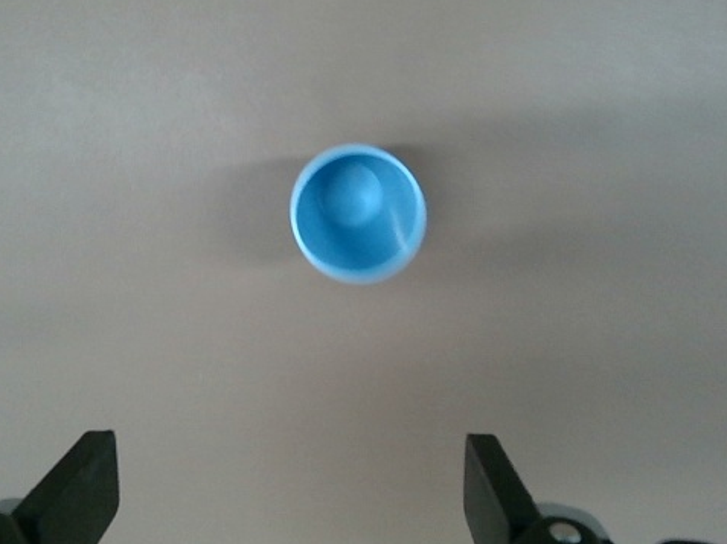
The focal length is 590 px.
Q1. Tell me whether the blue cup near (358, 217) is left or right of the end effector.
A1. right

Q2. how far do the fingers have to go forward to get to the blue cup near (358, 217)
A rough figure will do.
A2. 11 in

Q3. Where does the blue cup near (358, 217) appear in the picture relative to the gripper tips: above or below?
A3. above

